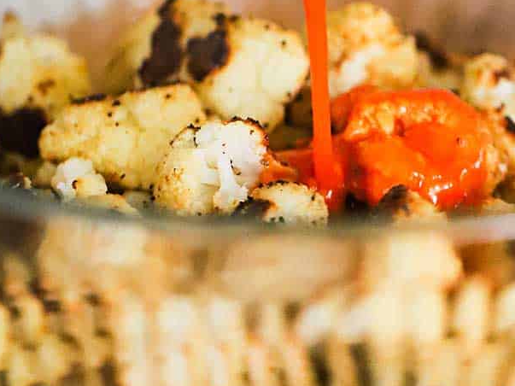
[request] Please give distance of the roasted cauliflower floret at <213, 60> from pixel <197, 167>.
[A] 22 millimeters
[B] 38 millimeters
[C] 113 millimeters
[D] 65 millimeters
[reply] D
[request] What is the distance between the camera and the roasted cauliflower floret at <213, 60>?
[A] 540 millimeters
[B] 341 millimeters
[reply] A
[request] How far do you reckon pixel <1, 207> is from pixel <448, 365>?
[A] 90 millimeters
[B] 33 millimeters
[C] 151 millimeters
[D] 54 millimeters
[reply] A
